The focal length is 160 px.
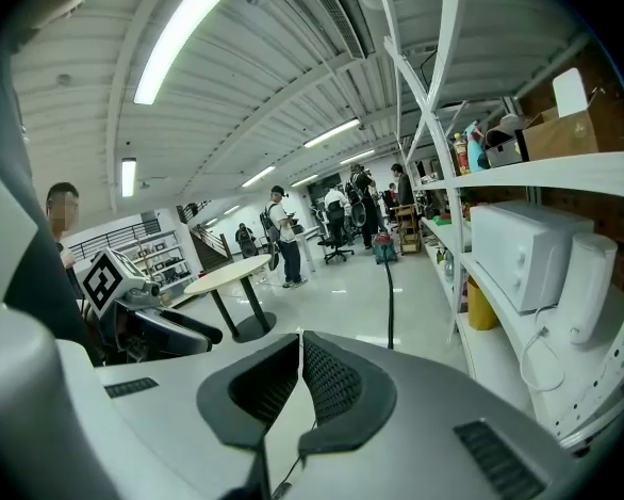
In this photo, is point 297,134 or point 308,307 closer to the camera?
point 308,307

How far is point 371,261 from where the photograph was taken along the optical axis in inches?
109.81

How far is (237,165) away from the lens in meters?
3.687

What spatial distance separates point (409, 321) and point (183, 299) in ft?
15.012

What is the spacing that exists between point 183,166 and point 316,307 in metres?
3.719

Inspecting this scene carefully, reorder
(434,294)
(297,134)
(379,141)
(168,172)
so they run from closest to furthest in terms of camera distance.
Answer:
(434,294) < (168,172) < (297,134) < (379,141)

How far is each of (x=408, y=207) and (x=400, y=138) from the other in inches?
44.98

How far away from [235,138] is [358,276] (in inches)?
123.45

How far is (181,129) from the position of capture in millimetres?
1661

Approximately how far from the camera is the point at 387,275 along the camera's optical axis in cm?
212.1

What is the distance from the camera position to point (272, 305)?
2219 mm

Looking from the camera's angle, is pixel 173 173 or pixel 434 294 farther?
pixel 173 173

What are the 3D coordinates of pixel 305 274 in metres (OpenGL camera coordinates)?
(-0.135, -0.483, -3.152)

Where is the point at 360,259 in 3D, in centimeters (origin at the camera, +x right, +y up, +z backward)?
(92.8, -18.1, -304.0)

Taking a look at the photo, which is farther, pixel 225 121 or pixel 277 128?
pixel 277 128

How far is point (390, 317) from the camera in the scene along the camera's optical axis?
1.338 meters

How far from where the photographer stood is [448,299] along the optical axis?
41.84 inches

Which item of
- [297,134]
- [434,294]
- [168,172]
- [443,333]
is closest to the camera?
[443,333]

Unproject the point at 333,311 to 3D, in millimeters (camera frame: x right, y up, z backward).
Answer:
(244, -676, -1702)

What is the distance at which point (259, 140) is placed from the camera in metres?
2.957

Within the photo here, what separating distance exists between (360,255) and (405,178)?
1773 mm

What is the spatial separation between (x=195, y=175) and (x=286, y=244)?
2.935m

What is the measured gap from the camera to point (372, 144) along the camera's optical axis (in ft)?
16.169
